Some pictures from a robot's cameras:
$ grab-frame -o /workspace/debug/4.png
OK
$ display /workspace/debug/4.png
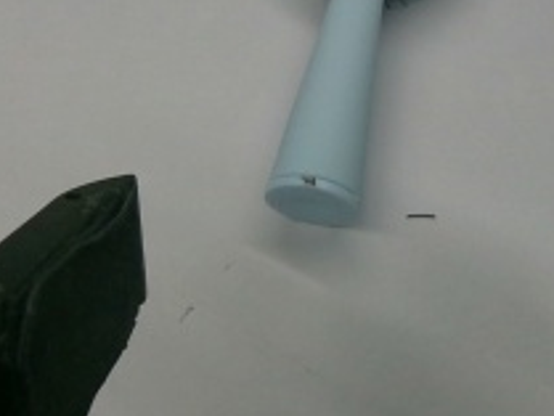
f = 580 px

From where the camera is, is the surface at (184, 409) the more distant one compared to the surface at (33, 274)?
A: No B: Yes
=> B: Yes
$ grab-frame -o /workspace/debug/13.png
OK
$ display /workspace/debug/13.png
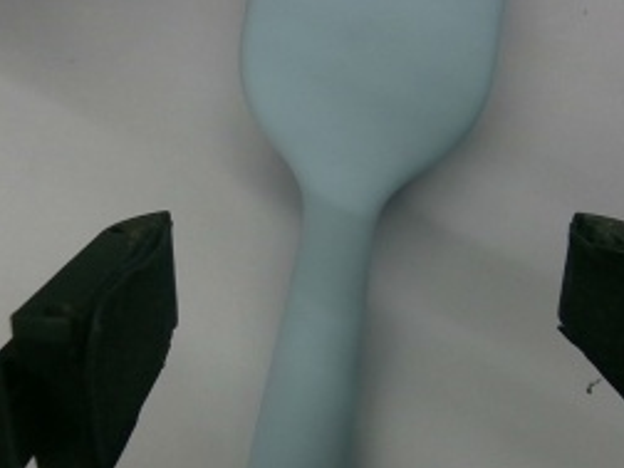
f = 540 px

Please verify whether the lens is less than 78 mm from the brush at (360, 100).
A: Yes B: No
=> B: No
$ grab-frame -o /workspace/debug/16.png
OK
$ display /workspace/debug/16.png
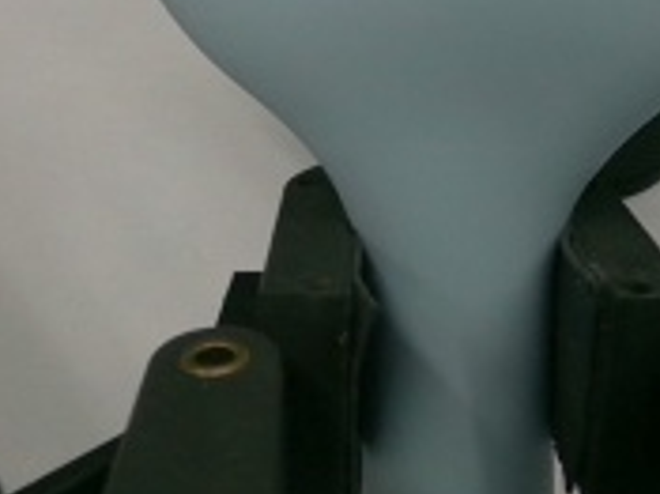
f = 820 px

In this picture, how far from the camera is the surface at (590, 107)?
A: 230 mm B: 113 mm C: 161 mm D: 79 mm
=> D: 79 mm
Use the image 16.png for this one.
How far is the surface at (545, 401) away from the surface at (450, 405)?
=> 11 mm
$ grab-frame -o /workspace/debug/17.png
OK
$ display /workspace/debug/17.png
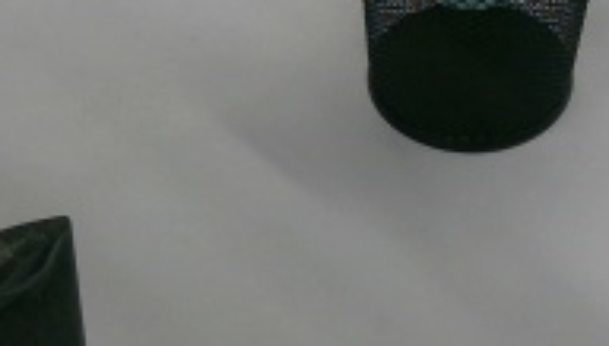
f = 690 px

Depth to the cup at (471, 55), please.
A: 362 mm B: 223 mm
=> B: 223 mm
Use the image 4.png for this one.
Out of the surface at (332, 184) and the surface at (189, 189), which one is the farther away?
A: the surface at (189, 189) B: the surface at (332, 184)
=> A: the surface at (189, 189)
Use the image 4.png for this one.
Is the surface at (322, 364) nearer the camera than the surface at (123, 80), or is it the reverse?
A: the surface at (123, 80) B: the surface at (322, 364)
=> B: the surface at (322, 364)
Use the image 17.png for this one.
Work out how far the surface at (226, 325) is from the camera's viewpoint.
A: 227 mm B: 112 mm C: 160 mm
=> A: 227 mm
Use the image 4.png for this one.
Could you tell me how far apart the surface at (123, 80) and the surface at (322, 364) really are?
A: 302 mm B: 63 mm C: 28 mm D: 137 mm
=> D: 137 mm
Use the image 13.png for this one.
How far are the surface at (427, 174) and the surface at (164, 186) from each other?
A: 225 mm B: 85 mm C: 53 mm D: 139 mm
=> B: 85 mm
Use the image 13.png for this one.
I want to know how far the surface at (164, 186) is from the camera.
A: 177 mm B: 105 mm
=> A: 177 mm
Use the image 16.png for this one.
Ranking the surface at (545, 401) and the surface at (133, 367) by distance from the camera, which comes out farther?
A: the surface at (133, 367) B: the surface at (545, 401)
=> A: the surface at (133, 367)
